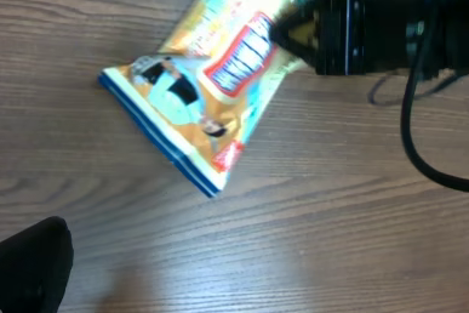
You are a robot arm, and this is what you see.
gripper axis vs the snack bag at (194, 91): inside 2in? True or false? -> False
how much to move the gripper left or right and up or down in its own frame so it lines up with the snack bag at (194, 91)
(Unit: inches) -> Left 2.6in / down 2.8in
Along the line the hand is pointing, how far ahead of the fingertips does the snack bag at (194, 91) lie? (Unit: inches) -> About 9.5in
